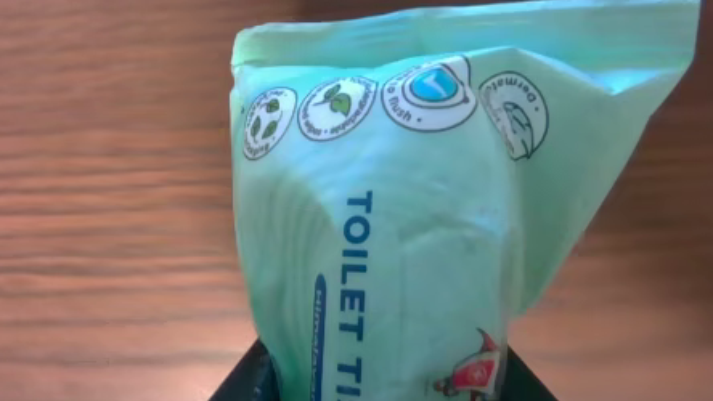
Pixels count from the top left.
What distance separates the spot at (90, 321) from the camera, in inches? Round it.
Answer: 6 in
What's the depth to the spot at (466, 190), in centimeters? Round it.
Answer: 7 cm
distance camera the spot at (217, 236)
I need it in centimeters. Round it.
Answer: 15 cm
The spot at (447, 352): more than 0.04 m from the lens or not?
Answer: yes
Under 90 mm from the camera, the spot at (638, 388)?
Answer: no
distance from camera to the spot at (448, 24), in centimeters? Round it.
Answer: 10 cm
